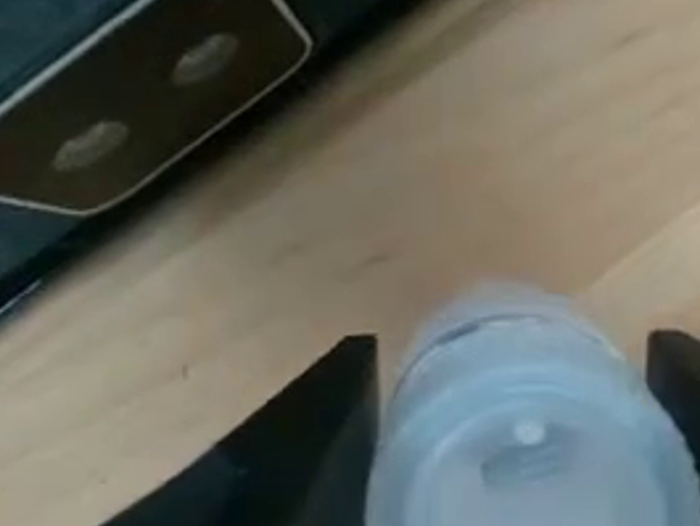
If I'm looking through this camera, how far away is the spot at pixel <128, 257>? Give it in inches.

5.8

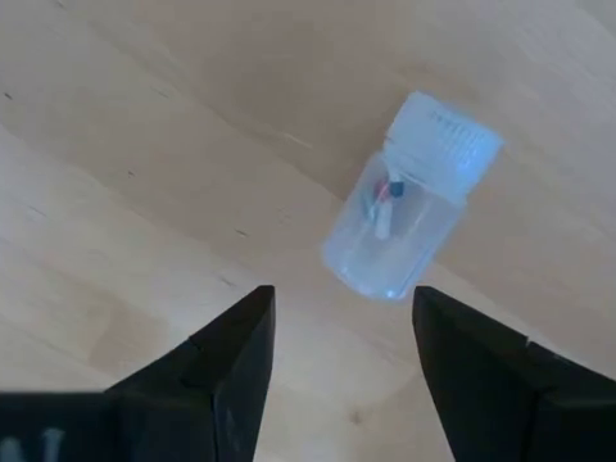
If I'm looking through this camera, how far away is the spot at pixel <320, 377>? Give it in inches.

7.8

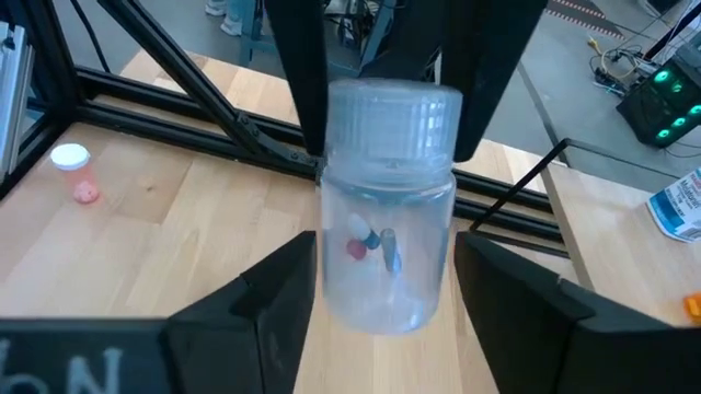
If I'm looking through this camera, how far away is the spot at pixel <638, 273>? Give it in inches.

12.3

